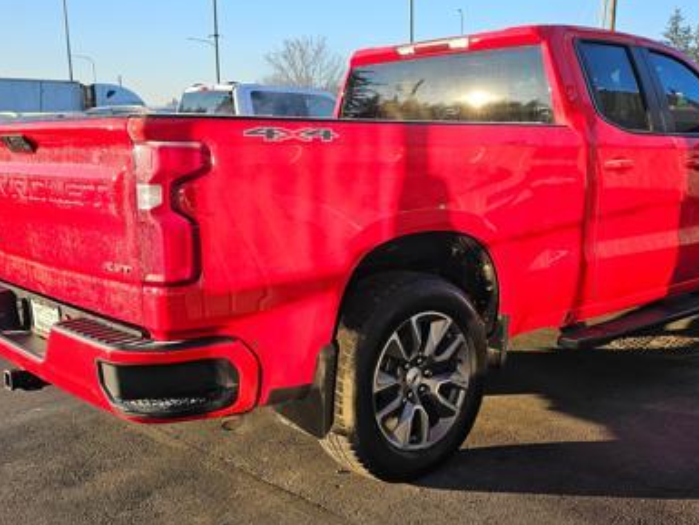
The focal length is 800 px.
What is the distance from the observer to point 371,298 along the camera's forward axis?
129 inches

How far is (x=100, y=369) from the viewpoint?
9.18 feet

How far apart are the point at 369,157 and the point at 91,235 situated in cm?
109

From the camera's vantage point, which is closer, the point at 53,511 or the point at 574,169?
the point at 53,511

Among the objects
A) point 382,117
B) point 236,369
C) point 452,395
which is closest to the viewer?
point 236,369

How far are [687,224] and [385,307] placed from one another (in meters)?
2.59

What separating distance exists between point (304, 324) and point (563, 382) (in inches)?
92.5

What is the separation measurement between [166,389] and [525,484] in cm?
164

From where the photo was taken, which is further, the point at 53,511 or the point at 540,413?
the point at 540,413

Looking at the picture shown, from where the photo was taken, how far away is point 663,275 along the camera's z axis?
15.7 ft

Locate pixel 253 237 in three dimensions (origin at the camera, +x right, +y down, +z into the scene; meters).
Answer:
(-0.34, -0.09, 2.82)

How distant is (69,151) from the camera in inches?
121

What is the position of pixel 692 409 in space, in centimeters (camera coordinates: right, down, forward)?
(187, 80, 428)

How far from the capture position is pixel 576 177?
4008 mm

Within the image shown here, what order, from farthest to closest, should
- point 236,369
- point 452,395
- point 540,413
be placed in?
point 540,413, point 452,395, point 236,369

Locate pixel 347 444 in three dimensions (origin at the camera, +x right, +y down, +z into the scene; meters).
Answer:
(-0.01, 0.73, 3.22)

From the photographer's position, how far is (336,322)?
126 inches

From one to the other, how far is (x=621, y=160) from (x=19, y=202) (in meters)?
3.03

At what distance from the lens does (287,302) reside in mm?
2967

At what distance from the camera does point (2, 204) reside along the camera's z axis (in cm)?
373

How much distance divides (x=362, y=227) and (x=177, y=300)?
802mm

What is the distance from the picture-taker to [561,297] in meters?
4.13
